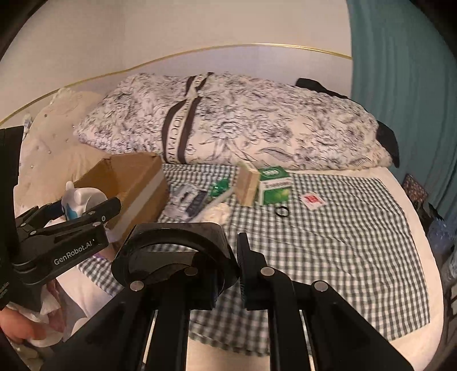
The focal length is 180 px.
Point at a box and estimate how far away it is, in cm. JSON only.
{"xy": [275, 182], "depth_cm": 43.9}
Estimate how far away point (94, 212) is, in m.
0.125
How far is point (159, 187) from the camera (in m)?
0.446
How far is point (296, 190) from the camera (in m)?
0.514
